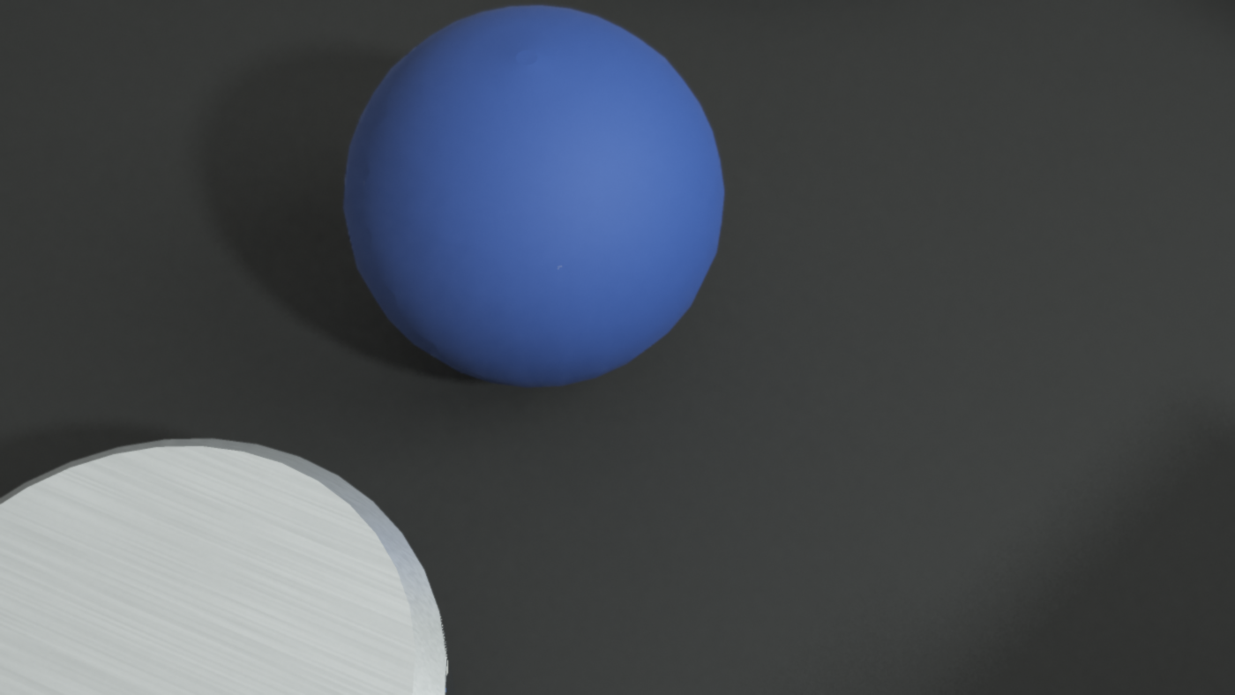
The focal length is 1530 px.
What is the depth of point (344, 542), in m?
0.227
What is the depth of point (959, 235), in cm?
31.0
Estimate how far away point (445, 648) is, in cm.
22.5
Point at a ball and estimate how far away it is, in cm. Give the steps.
Position in the image: (534, 196)
Edge pixels: (363, 111), (702, 281)
Size in pixels = sqrt((702 - 363)^2 + (281 - 111)^2) = 379 px
Physical size ≈ 6.4 cm
Depth = focal length * physical size / size in pixels = 1530 * 6.4 / 379 = 25.8 cm
